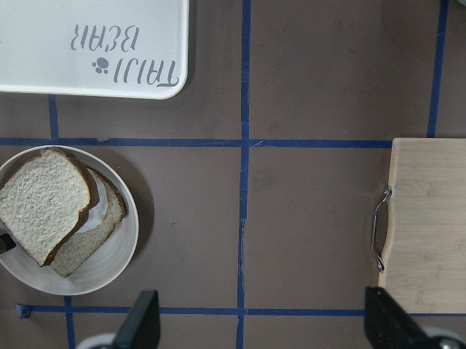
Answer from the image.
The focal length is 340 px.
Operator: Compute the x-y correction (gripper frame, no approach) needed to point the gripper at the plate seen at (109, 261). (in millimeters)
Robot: 182 mm to the left, then 86 mm down
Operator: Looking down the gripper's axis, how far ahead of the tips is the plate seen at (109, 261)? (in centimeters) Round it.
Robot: 29 cm
